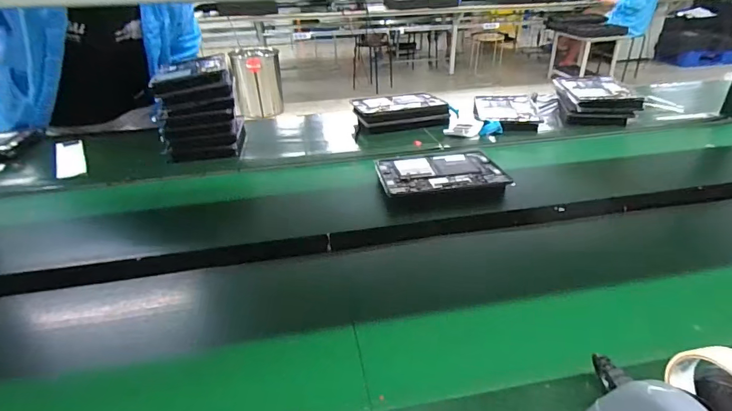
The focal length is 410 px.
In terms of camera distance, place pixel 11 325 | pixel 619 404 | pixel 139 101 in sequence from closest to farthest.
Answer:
pixel 619 404 → pixel 11 325 → pixel 139 101

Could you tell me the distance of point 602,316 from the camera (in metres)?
0.577

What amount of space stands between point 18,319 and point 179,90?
0.566m

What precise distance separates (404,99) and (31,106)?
3.236 feet

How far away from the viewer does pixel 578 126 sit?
45.10 inches

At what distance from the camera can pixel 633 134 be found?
1.122 meters

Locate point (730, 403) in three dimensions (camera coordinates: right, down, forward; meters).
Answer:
(0.304, 0.165, 0.342)

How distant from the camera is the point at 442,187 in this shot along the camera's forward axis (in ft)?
2.680

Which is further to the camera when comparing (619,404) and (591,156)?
(591,156)

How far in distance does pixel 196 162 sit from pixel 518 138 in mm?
829

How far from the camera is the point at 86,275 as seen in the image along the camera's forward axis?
959 millimetres

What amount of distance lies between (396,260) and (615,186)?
80.3 centimetres

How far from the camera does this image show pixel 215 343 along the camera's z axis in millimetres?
750

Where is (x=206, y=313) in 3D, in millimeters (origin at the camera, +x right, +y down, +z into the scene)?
(-278, 189, 717)

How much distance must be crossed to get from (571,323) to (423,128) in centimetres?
69.6

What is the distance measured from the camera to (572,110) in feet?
3.746

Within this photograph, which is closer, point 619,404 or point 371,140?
point 619,404

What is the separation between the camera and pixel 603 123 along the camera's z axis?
1.134 m

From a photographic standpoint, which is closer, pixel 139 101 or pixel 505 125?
pixel 505 125

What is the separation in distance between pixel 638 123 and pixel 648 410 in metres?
1.005

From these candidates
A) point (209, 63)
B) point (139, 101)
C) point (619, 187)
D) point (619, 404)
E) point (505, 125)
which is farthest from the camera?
point (139, 101)

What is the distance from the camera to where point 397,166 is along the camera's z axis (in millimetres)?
897

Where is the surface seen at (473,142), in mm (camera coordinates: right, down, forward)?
(285, -168, 1090)
